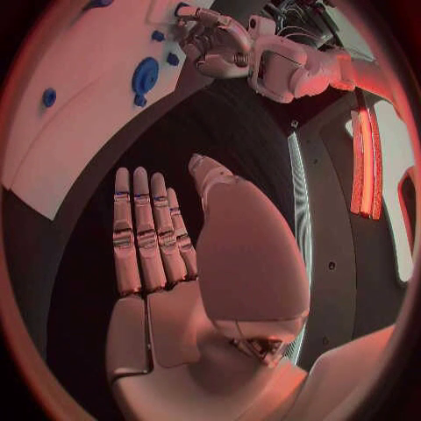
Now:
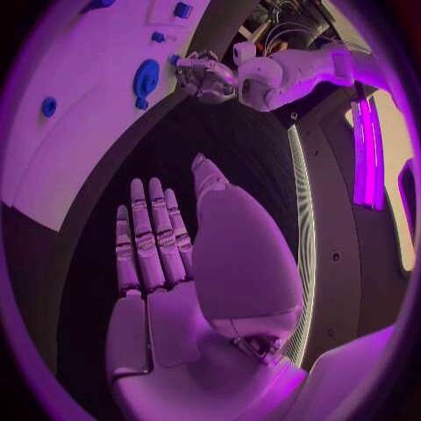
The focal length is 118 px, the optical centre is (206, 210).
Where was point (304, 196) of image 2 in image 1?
[302, 205]
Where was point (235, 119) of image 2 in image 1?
[235, 124]
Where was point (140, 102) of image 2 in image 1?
[139, 99]
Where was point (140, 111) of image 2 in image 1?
[138, 108]
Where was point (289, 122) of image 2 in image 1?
[290, 130]
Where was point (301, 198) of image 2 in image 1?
[298, 206]
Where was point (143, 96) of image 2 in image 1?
[141, 93]
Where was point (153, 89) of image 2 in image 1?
[151, 86]
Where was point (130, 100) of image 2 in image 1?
[128, 96]
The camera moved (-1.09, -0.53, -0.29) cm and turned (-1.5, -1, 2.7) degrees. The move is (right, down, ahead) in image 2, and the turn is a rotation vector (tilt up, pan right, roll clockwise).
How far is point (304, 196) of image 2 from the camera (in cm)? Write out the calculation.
Same point in image 1: (302, 205)
Lens distortion: too large to triangulate
Depth ≈ 123.5 cm
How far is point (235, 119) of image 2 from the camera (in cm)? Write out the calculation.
Same point in image 1: (235, 124)
Lens distortion: too large to triangulate
Depth ≈ 114.0 cm
